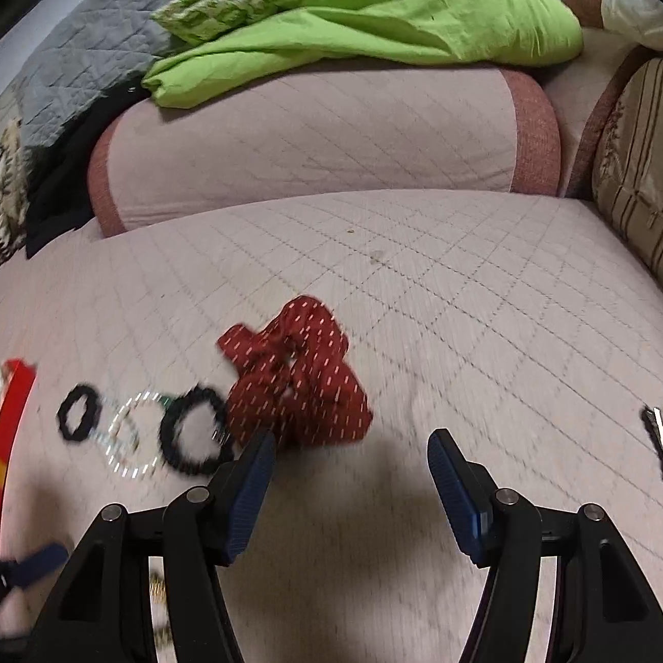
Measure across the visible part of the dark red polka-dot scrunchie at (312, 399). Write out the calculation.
Real span: about 7.1 cm
Opposite edges: (227, 401), (345, 362)
Span in the image = sqrt((345 - 227)^2 + (401 - 362)^2) = 124 px
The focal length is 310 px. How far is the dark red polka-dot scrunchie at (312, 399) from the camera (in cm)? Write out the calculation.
Depth = focal length * real span / span in the image = 310 * 7.1 / 124 = 17.8 cm
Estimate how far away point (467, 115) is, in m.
0.306
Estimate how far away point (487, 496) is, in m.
0.075
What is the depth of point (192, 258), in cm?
29.2
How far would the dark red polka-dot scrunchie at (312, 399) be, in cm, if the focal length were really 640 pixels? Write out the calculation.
Depth = focal length * real span / span in the image = 640 * 7.1 / 124 = 36.6 cm
